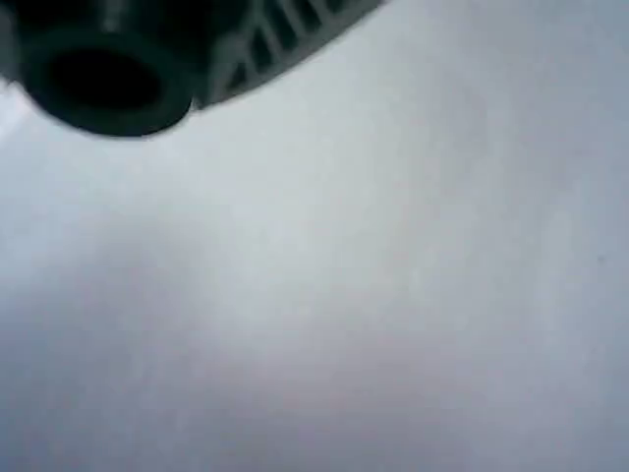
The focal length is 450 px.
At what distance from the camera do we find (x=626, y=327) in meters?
0.192

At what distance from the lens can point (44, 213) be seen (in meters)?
0.179

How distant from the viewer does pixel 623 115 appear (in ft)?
0.507

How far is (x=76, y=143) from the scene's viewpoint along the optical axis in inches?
6.51

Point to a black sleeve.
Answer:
(97, 84)
